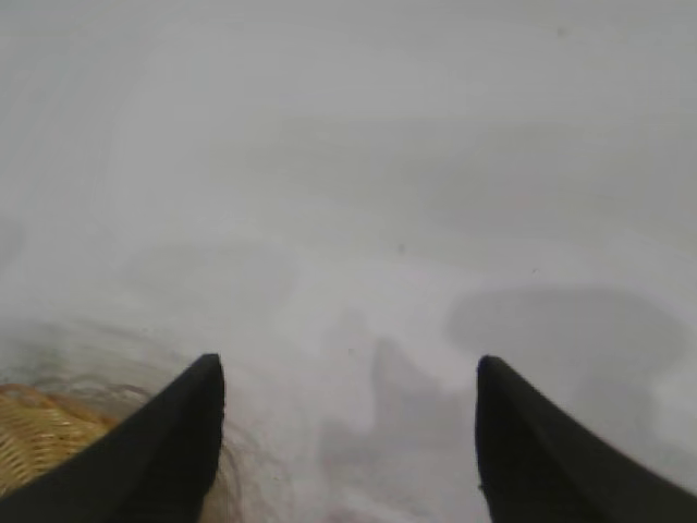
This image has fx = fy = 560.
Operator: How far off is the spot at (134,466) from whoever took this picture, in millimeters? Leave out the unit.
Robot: 78
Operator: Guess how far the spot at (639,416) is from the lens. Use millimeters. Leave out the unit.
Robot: 210
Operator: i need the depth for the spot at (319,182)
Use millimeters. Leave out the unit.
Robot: 281
